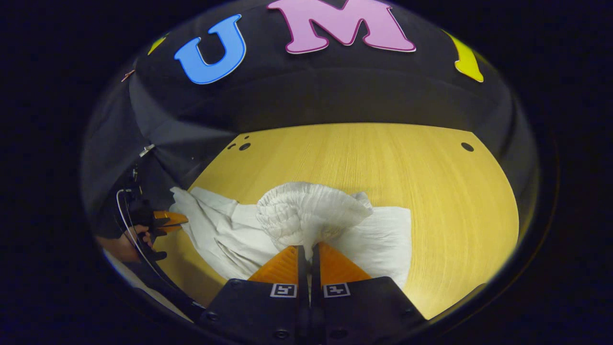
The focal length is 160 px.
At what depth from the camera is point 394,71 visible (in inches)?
9.95

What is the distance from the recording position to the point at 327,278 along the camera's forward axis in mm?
75

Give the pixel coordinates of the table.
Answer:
(383, 163)

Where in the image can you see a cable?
(128,228)

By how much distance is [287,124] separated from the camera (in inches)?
20.22

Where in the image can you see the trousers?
(378, 240)

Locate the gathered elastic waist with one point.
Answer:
[306,210]
